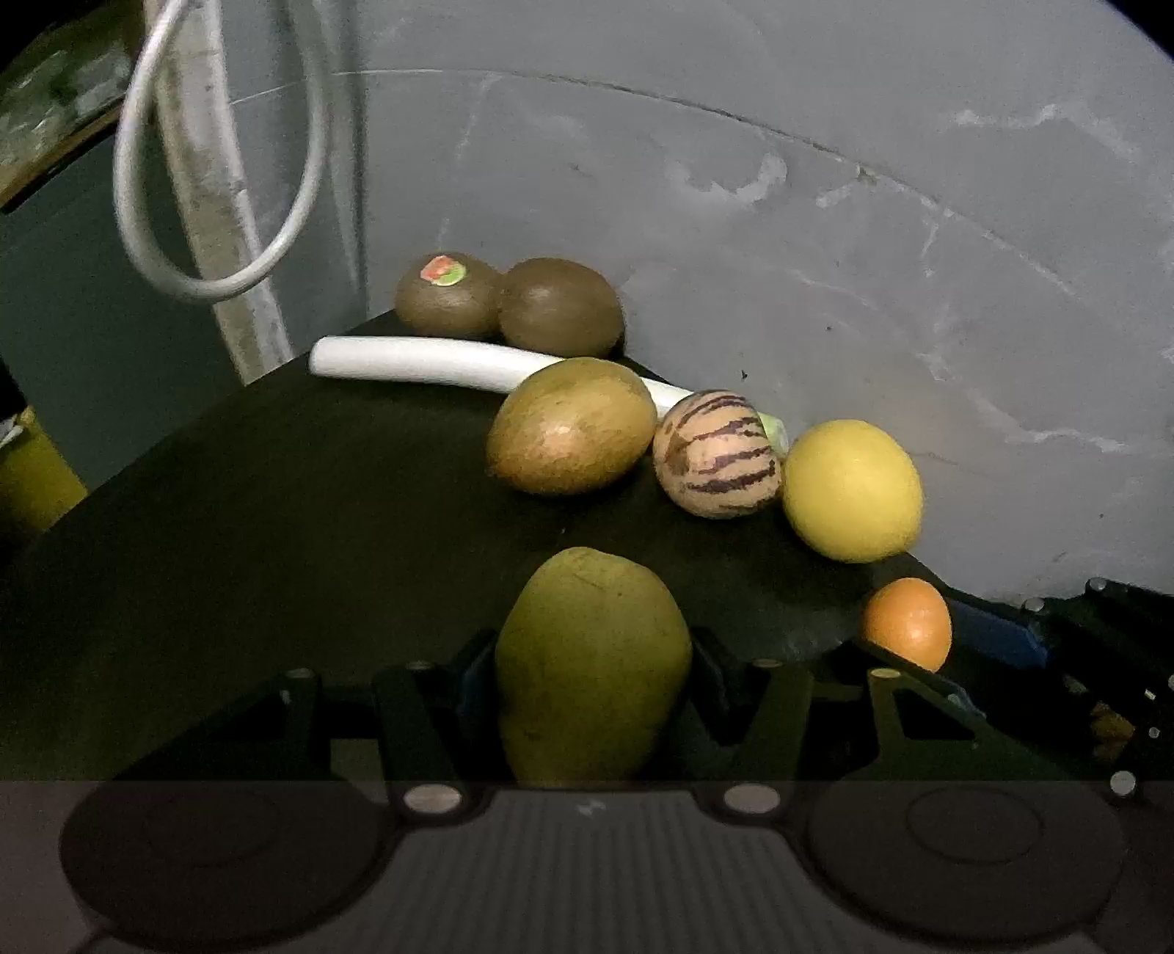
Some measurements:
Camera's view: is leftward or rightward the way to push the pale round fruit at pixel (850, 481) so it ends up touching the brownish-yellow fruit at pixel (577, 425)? leftward
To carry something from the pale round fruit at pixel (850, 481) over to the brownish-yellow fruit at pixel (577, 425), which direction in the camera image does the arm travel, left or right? left
